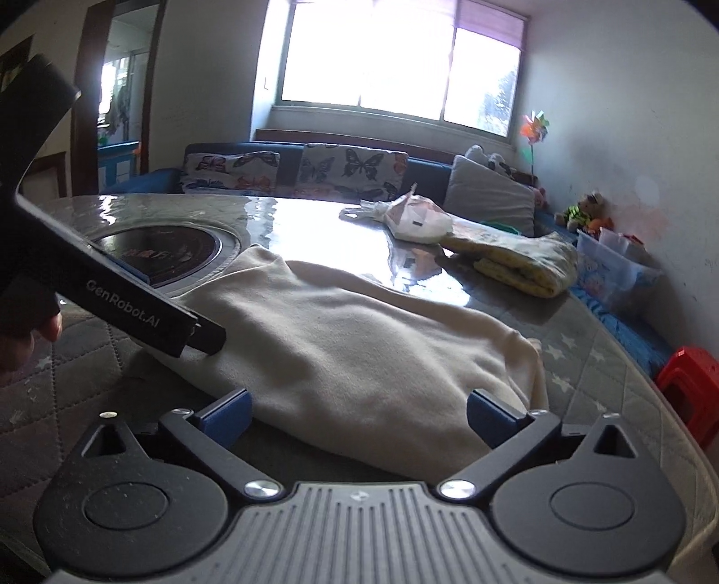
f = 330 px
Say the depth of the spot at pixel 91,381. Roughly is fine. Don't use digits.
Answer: Seventeen centimetres
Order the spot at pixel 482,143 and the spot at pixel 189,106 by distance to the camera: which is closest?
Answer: The spot at pixel 189,106
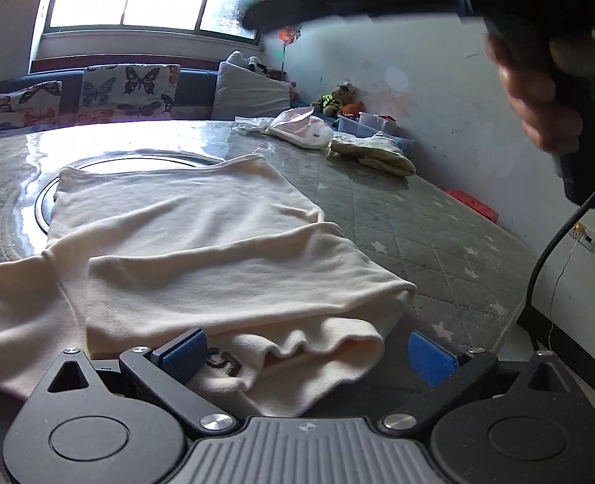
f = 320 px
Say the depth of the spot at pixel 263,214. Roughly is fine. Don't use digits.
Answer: Thirty-two centimetres
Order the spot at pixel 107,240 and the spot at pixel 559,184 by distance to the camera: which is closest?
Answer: The spot at pixel 107,240
